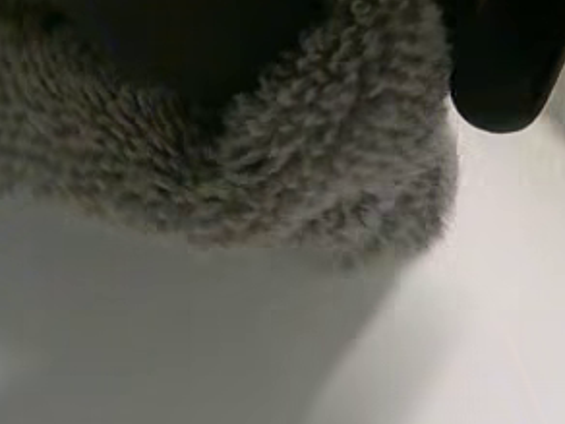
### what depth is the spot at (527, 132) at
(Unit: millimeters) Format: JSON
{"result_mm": 550}

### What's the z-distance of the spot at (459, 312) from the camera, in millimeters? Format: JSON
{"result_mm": 304}

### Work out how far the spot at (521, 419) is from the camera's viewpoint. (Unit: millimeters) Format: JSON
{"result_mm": 275}

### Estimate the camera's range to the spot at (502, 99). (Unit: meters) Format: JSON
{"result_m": 0.125}

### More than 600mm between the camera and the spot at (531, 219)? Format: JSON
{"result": false}

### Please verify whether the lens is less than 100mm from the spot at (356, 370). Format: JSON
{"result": false}

